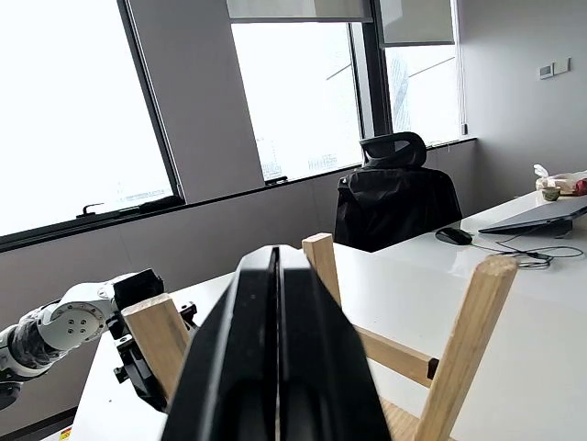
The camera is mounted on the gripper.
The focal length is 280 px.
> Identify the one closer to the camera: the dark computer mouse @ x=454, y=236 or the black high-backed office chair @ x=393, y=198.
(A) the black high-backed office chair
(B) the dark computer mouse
(B)
